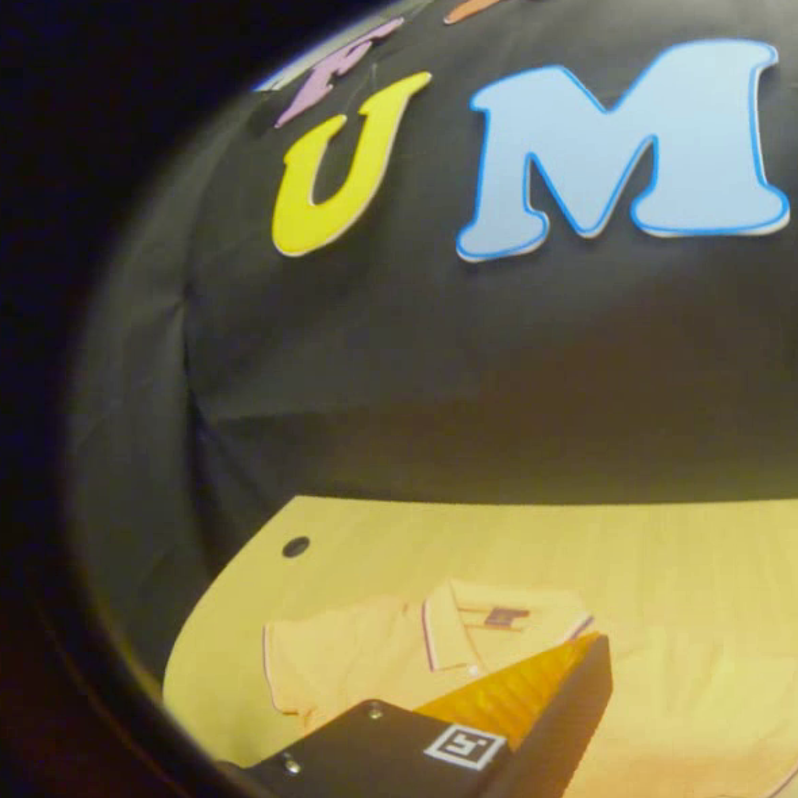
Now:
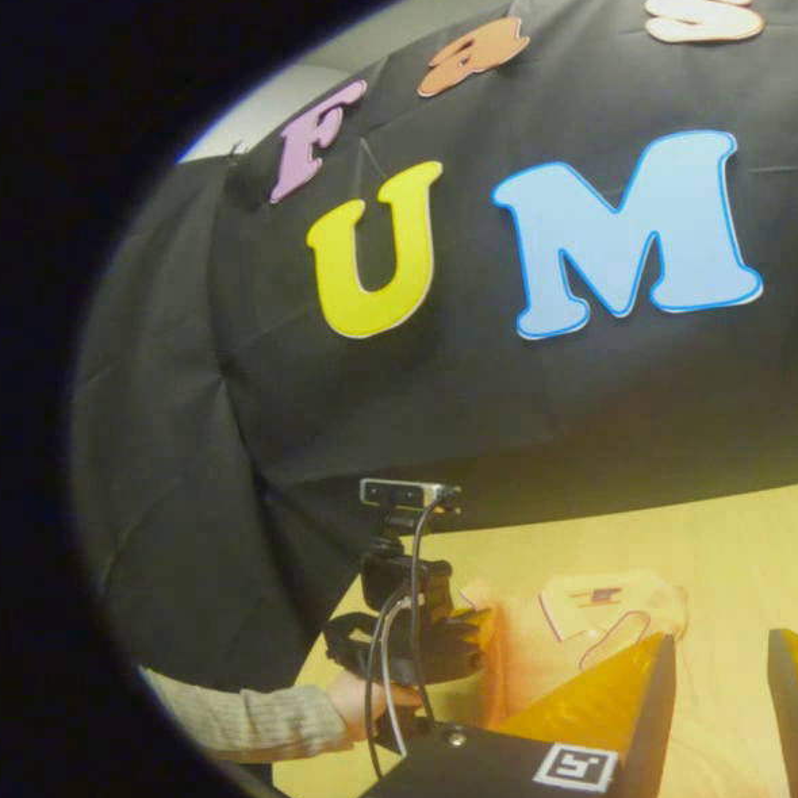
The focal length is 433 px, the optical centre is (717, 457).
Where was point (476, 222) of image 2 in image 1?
[448, 130]
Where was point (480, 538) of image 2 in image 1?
[389, 514]
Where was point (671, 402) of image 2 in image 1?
[639, 362]
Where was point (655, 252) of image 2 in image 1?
[648, 159]
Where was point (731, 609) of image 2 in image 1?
[664, 676]
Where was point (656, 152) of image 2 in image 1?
[675, 55]
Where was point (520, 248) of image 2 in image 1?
[483, 153]
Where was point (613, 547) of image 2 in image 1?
[531, 549]
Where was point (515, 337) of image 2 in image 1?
[455, 258]
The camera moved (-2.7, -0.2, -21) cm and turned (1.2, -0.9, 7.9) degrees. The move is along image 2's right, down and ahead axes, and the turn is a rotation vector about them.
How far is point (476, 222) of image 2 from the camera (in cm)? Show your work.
In image 1: (448, 130)
Lens distortion: too large to triangulate
Estimated depth: about 56.7 cm
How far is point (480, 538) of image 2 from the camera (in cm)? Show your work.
In image 1: (389, 514)
Lens distortion: too large to triangulate
Estimated depth: about 77.4 cm
